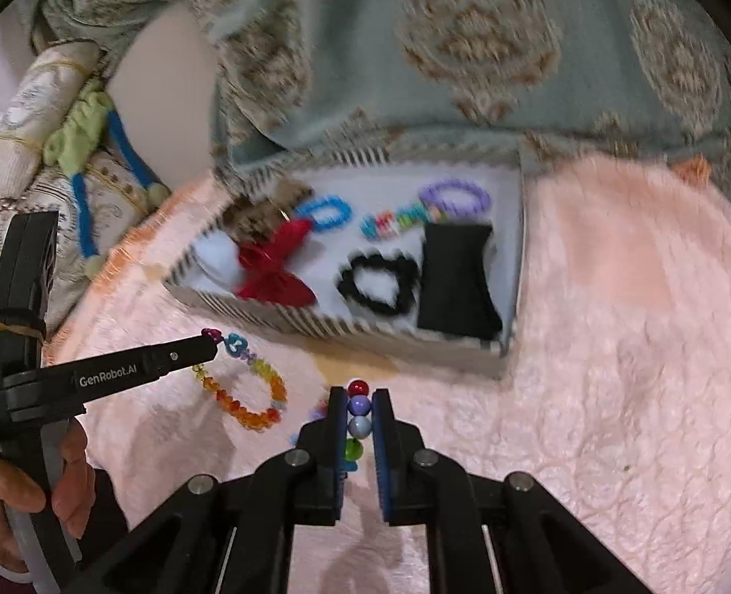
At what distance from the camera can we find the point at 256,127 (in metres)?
0.416

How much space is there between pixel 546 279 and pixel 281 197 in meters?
0.277

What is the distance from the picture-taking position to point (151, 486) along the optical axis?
0.533 feet

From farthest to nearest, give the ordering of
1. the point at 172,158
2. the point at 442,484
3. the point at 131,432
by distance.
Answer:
the point at 172,158 > the point at 131,432 > the point at 442,484

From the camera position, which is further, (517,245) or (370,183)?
(370,183)

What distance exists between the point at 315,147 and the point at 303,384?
356mm

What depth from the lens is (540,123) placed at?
282mm

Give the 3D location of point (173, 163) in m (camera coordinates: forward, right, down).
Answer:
(0.645, -0.496, -0.360)

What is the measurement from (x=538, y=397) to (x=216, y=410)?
0.704 ft

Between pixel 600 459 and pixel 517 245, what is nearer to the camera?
pixel 600 459

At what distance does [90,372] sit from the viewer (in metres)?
0.085

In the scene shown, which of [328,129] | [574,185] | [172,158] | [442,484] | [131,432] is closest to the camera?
[442,484]

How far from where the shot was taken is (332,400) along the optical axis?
0.109 m

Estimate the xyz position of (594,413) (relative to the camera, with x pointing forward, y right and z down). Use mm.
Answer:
(128, 128, 61)

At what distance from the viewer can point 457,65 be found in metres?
0.287

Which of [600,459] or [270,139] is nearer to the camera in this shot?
[600,459]

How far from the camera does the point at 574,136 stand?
0.261 metres

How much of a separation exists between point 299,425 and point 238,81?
477 mm

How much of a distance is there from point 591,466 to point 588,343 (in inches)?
3.03

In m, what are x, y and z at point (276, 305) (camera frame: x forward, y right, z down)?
(0.196, -0.058, 0.005)

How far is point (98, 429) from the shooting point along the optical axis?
0.707 ft

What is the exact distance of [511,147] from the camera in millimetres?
296

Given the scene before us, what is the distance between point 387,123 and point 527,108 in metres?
0.179
